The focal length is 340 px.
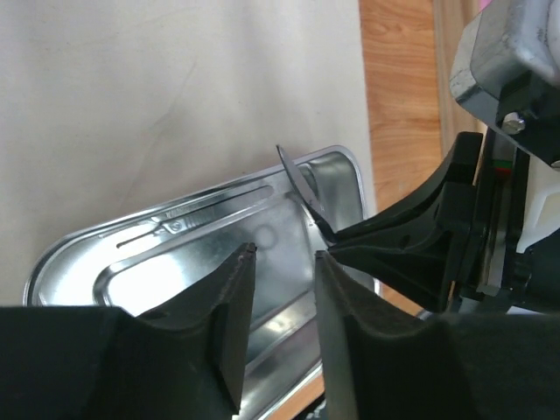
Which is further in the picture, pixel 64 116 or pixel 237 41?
pixel 237 41

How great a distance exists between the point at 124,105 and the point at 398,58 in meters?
0.336

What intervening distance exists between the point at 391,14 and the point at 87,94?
35.7 cm

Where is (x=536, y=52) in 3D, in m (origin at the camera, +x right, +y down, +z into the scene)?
(0.061, -0.039, 0.081)

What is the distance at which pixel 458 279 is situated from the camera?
0.155 metres

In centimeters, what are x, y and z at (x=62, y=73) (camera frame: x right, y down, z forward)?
(-11.8, -7.4, 17.8)

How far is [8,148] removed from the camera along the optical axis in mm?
165

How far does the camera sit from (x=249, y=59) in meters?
0.259

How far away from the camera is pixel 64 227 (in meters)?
0.182

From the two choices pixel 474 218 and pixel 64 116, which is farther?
pixel 64 116

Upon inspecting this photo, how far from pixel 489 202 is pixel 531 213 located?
0.014 metres

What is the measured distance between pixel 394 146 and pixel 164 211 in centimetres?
29.2

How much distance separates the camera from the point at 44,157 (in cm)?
17.5

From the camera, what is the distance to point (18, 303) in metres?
0.169

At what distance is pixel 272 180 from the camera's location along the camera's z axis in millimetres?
279

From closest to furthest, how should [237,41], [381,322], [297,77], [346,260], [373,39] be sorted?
[381,322] → [346,260] → [237,41] → [297,77] → [373,39]

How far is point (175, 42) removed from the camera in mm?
219

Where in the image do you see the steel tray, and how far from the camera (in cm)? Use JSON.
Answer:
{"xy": [201, 210], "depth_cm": 23.6}
